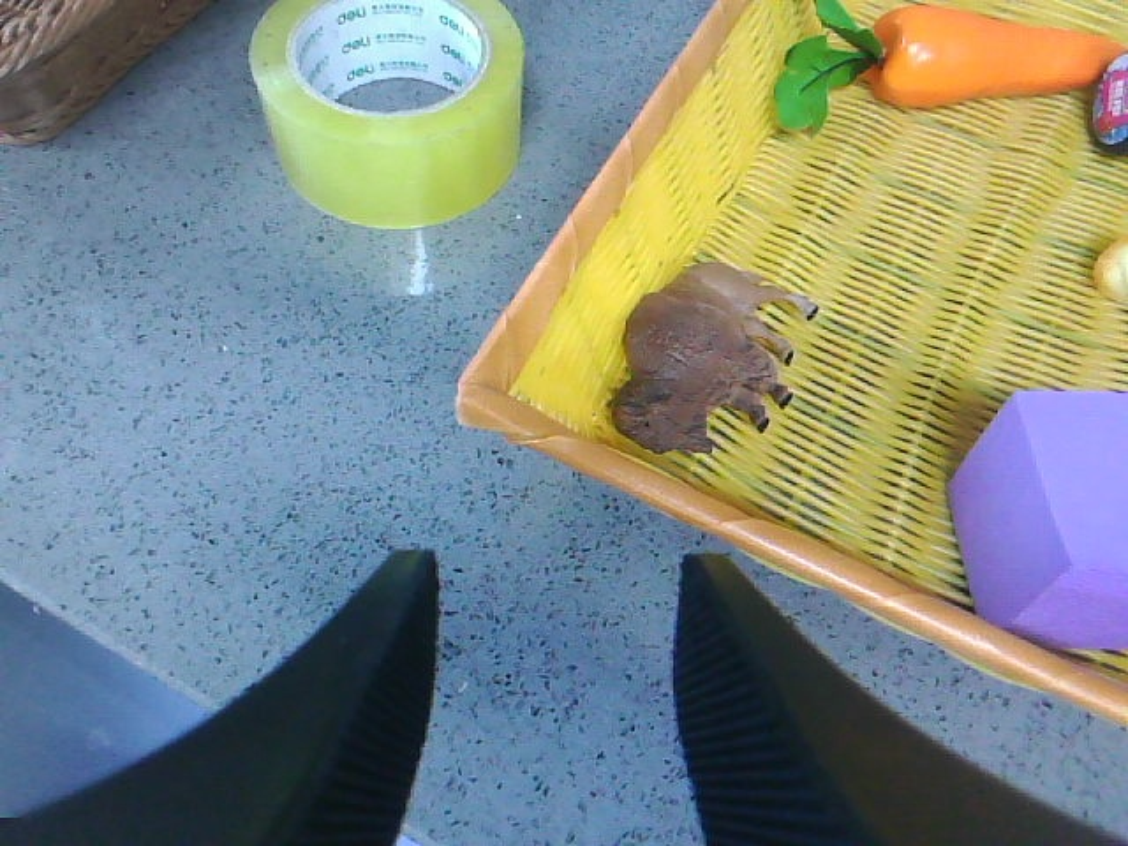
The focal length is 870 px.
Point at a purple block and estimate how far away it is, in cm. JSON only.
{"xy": [1051, 510], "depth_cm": 24.3}
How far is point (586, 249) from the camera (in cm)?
27.3
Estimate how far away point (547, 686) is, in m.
0.28
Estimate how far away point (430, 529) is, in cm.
30.3
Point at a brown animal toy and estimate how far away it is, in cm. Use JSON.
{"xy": [705, 353], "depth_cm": 29.2}
